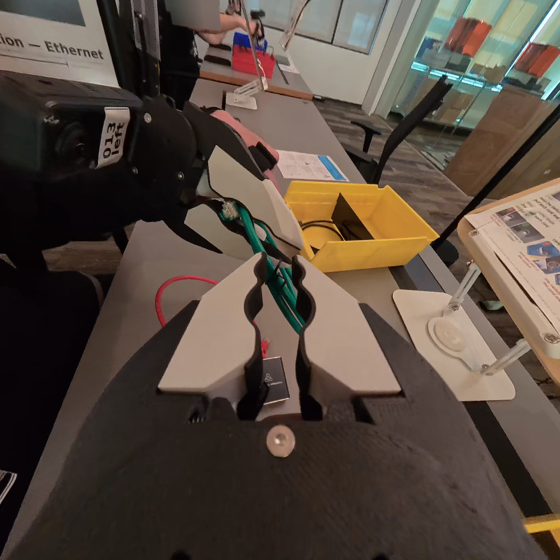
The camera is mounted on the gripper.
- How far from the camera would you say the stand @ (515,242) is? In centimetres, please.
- 35.7 centimetres
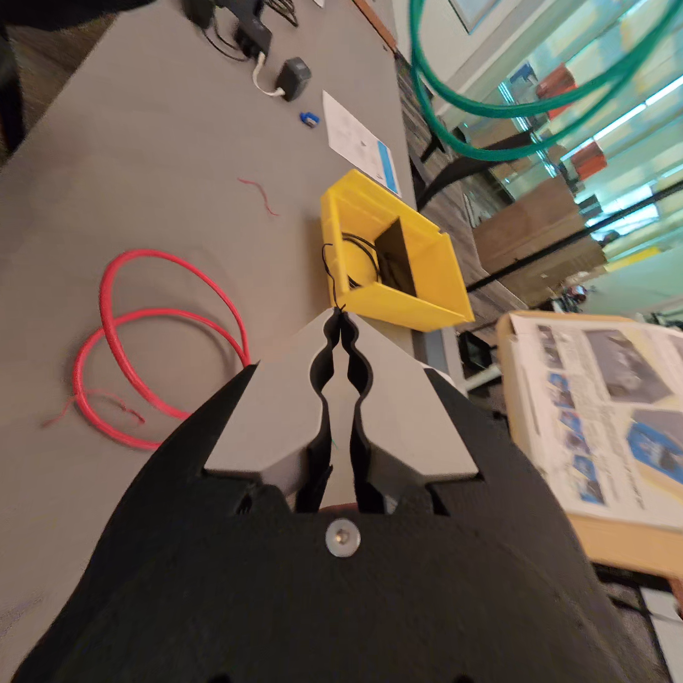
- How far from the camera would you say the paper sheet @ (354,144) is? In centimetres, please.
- 81.0 centimetres
